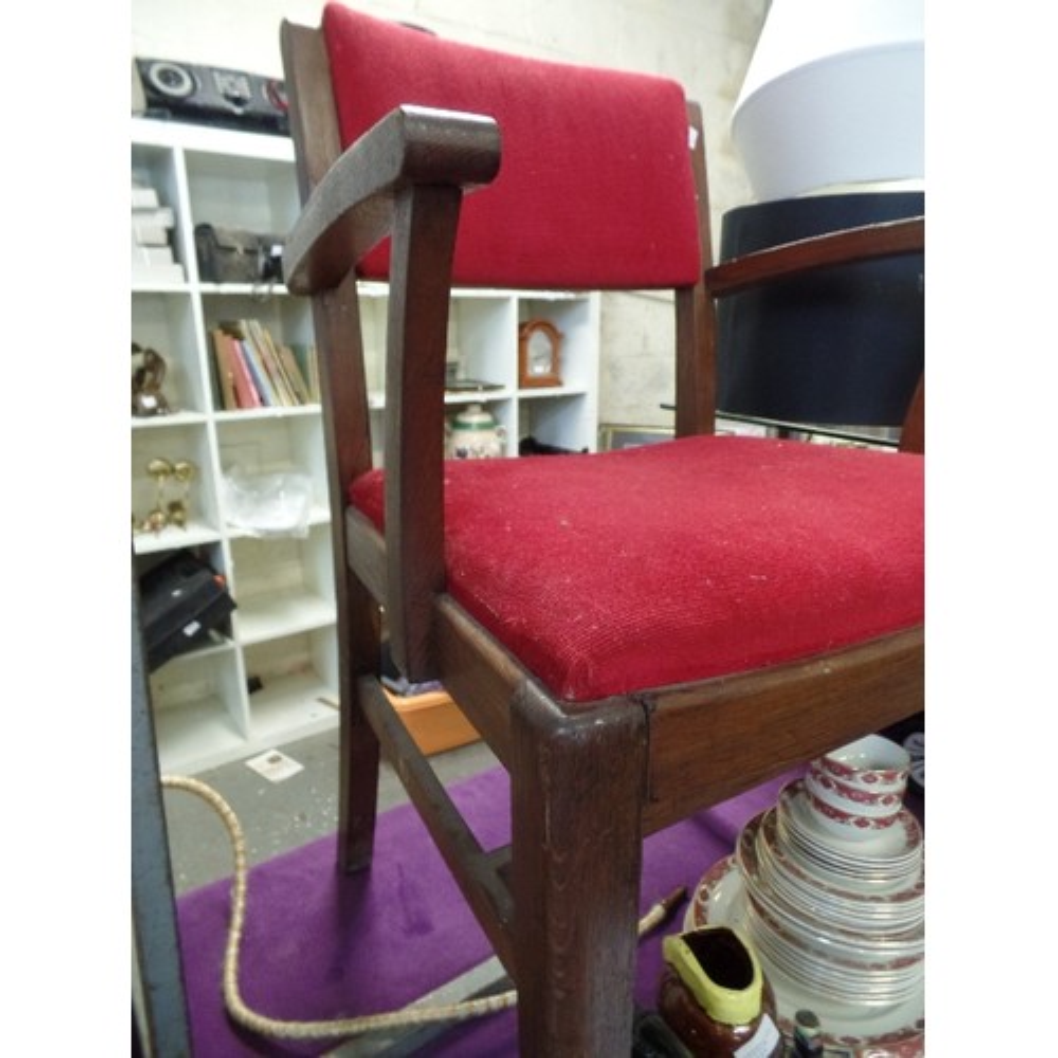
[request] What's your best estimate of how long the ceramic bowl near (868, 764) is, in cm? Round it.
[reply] 12
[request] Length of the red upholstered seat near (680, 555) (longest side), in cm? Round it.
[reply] 44
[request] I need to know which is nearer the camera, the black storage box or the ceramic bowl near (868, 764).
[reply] ceramic bowl
